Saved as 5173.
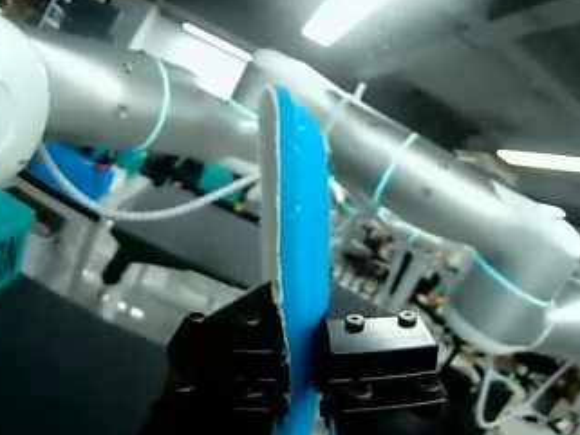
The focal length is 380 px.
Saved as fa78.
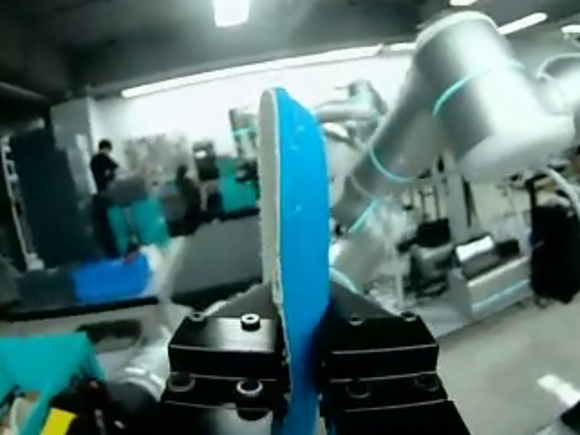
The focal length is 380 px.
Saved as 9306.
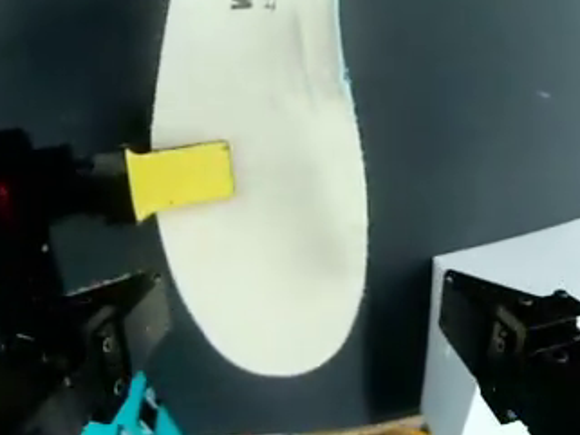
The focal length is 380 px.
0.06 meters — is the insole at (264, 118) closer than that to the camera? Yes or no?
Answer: No.
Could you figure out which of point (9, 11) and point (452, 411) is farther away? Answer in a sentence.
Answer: Point (452, 411) is further.
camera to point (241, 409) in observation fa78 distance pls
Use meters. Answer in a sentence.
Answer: That's 0.07 meters.
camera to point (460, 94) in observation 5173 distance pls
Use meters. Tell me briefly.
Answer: 3.70 meters or so.
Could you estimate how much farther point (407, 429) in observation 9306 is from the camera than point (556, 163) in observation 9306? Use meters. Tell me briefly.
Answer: Roughly 1.34 meters.
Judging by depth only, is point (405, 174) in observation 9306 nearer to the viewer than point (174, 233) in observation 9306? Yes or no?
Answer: No.
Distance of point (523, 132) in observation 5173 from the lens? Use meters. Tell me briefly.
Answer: 3.71 meters from the camera.
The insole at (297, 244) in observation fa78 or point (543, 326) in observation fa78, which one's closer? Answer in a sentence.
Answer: I'd say the insole at (297, 244) in observation fa78.
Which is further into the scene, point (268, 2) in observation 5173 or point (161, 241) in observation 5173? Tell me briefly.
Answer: Point (268, 2) in observation 5173.
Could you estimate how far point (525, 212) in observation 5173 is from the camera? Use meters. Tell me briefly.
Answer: Close to 0.39 meters.
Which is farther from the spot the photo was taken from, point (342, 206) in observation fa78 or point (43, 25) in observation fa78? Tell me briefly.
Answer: Point (43, 25) in observation fa78.
